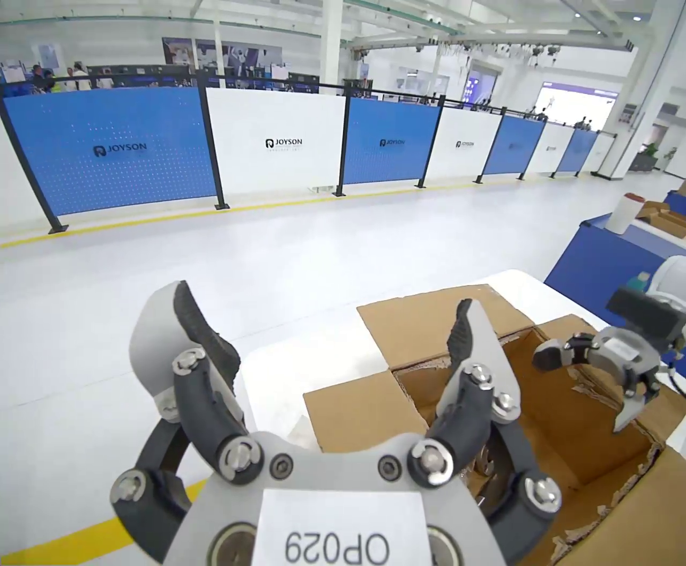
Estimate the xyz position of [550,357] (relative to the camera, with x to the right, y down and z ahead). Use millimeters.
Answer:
(317, 102, 361)

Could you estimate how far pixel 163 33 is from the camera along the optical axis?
3918mm

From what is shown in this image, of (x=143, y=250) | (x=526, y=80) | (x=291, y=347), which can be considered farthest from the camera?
(x=526, y=80)

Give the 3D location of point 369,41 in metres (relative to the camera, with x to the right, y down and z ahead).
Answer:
(0.846, -5.837, 5.739)

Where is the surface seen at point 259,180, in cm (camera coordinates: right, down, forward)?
(-77.5, -113.1, 266.6)

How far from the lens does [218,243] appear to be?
6.899 ft

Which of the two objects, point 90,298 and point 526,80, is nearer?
point 90,298

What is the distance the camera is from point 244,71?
4.604 meters

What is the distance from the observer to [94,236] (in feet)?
6.751

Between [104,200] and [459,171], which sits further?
[459,171]

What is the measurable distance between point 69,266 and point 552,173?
7527mm

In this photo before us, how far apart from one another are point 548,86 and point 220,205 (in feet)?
25.903

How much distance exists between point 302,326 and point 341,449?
1.225 metres

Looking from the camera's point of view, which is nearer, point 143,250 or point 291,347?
point 291,347

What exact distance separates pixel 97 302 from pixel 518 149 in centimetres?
575.2

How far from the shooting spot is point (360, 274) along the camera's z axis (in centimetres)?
191.8

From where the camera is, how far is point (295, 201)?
2.941 m

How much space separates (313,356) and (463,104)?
4162 mm

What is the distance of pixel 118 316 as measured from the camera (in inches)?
56.00

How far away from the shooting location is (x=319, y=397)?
0.309 metres

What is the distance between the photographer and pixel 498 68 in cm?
580.6

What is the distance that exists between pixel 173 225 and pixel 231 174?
0.749 meters

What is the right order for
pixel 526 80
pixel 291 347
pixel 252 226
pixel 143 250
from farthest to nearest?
pixel 526 80, pixel 252 226, pixel 143 250, pixel 291 347
